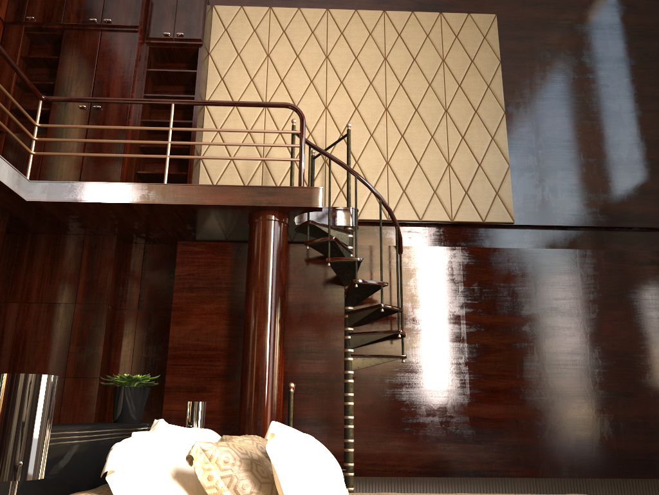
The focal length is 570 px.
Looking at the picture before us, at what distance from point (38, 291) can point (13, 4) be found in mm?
2747

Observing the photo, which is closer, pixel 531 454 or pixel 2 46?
pixel 531 454

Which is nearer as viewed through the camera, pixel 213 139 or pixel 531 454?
pixel 531 454

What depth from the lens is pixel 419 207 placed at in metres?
5.43

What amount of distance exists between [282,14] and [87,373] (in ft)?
13.2

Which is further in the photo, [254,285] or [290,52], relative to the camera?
[290,52]

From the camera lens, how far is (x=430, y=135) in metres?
5.67

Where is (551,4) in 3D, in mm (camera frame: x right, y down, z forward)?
(2413, -2629, 6193)

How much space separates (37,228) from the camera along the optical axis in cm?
484

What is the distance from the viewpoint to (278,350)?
162 inches

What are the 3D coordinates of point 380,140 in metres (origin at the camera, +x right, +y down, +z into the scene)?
(0.50, -1.06, 5.62)

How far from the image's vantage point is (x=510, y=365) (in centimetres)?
448

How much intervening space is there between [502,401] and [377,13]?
4.10m

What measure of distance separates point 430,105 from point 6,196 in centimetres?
387

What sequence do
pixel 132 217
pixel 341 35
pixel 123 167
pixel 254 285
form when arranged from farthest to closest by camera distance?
pixel 341 35 → pixel 123 167 → pixel 132 217 → pixel 254 285

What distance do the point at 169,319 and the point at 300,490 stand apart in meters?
3.85

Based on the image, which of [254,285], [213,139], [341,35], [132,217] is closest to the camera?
[254,285]

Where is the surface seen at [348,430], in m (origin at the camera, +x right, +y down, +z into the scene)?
(0.14, 1.37, 4.28)

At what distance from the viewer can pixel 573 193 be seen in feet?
18.3

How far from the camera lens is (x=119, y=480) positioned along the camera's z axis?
131cm

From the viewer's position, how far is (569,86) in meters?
5.91

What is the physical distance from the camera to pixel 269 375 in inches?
159

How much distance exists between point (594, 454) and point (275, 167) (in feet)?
11.9
